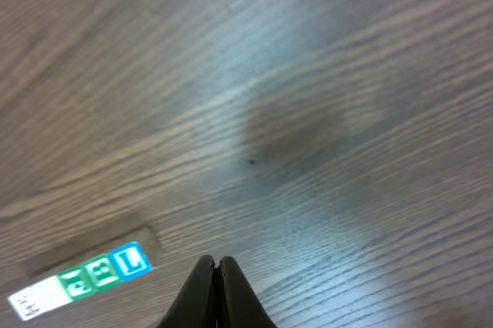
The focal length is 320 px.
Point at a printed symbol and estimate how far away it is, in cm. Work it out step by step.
Pixel: (128, 257)
Endpoints: (122, 247), (137, 276)
Span in pixels = sqrt((137 - 122)^2 + (276 - 247)^2) = 33 px
Actual span ≈ 2.9 cm
Depth = focal length * actual span / span in pixels = 320 * 2.9 / 33 = 28.1 cm
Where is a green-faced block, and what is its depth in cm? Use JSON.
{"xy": [99, 270], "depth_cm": 27.6}
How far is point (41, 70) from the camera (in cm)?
27.7
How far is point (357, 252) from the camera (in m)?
0.264
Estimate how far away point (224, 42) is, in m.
0.246
